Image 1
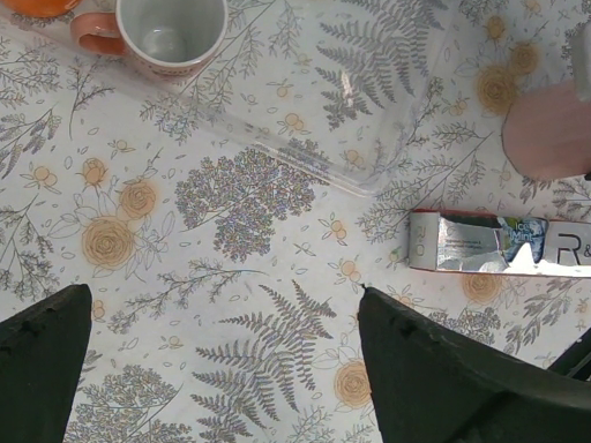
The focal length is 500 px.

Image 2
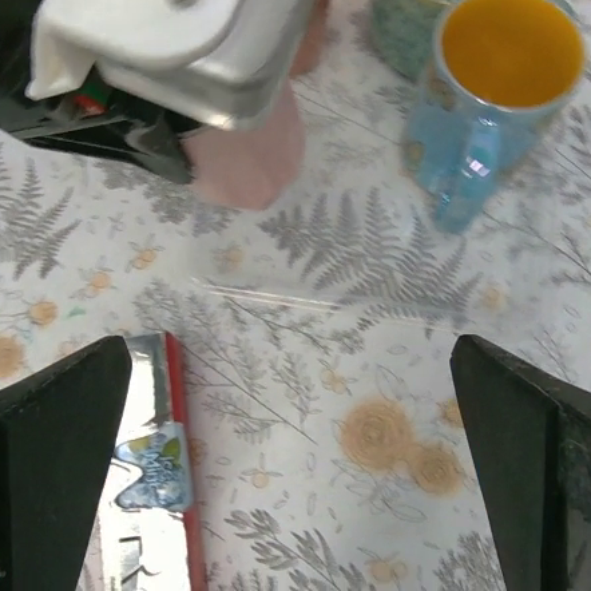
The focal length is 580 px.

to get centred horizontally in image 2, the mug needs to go left.
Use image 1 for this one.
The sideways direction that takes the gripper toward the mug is left.
